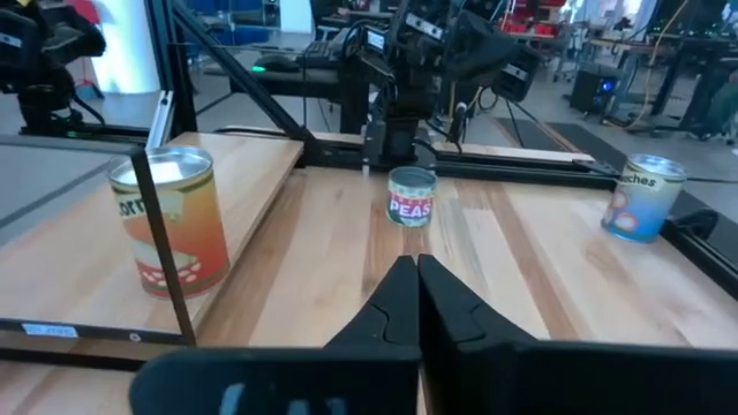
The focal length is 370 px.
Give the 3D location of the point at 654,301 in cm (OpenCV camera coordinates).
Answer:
(29.6, 9.5, 38.8)

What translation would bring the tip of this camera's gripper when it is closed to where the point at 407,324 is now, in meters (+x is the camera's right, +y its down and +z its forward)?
(-0.004, 0.001, -0.043)

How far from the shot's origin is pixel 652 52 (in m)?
3.866

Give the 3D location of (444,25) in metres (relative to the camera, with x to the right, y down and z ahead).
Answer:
(0.080, -0.204, 0.409)

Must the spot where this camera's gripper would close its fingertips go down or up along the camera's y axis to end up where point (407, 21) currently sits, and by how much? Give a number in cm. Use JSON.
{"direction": "up", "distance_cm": 21.6}

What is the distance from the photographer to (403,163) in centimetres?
61.4

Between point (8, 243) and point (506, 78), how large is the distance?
52.9 centimetres

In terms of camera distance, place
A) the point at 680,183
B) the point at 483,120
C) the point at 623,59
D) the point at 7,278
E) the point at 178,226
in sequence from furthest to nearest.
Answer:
the point at 623,59 → the point at 483,120 → the point at 680,183 → the point at 7,278 → the point at 178,226

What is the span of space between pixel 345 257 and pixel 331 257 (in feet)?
0.051

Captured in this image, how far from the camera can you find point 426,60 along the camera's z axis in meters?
0.433

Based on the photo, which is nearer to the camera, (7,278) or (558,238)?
(7,278)

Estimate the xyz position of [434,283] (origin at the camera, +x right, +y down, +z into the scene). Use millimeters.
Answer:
(14, 16, 84)

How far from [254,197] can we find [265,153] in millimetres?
132

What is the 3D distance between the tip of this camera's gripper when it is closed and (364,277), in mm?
289

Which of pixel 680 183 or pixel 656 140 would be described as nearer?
pixel 680 183

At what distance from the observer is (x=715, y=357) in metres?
0.035

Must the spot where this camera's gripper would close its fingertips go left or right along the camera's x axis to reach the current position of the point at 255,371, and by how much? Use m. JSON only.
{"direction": "left", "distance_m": 0.022}

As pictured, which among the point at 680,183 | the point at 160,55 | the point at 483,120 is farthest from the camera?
the point at 483,120

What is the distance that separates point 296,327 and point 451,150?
476 millimetres

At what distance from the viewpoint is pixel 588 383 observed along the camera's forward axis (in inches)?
1.39

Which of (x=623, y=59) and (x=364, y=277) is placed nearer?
(x=364, y=277)

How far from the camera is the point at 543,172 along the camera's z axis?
0.636m

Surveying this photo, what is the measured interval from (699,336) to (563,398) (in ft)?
1.437

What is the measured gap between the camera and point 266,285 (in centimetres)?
37.2

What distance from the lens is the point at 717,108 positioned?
3.768 meters

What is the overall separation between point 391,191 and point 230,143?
0.881 ft

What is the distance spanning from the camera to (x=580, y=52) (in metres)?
4.323
